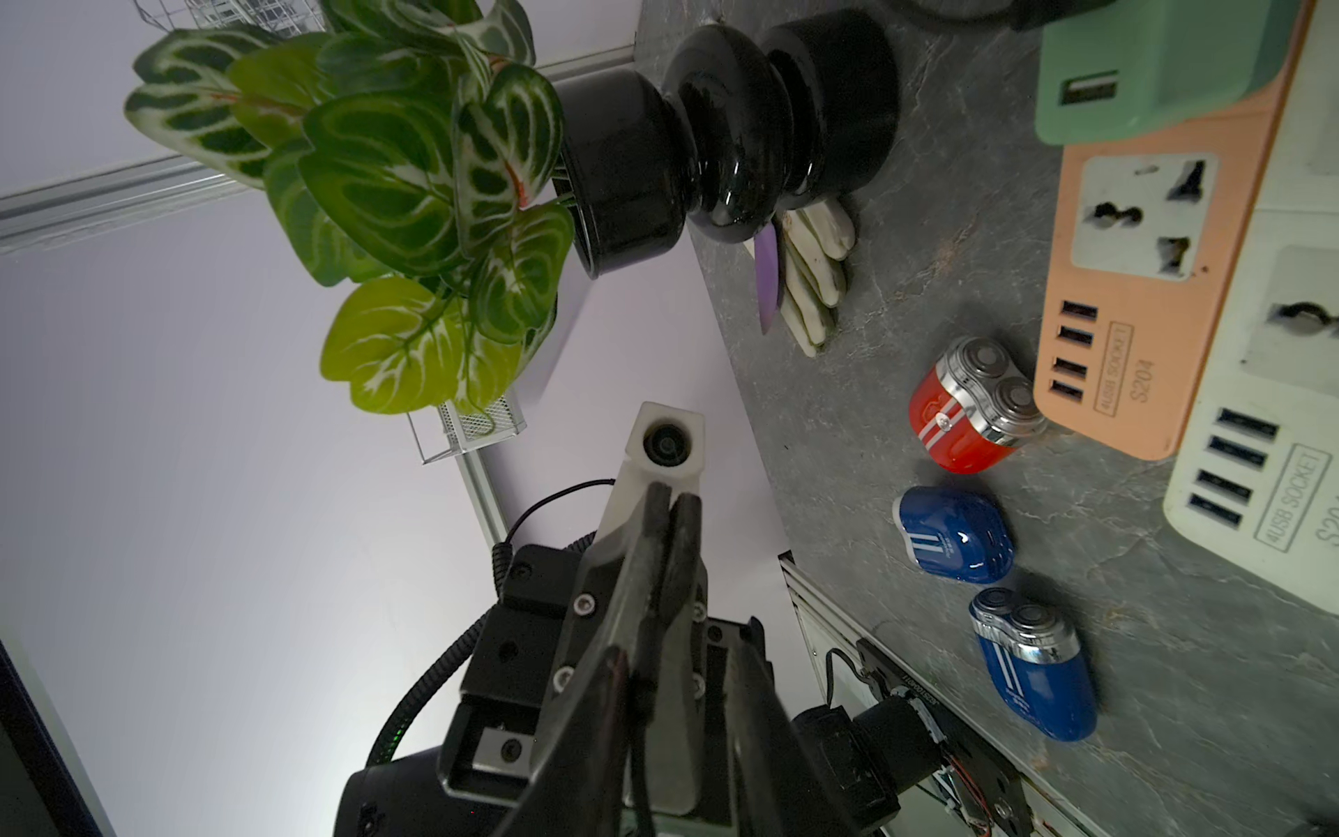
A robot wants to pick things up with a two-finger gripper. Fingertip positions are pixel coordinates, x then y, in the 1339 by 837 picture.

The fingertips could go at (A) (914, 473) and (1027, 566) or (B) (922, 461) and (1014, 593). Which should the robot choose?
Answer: A

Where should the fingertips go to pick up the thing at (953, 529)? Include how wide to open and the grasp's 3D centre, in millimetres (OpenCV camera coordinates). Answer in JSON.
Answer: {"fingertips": [[911, 476], [1028, 579]], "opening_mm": 88, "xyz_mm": [185, 68, 298]}

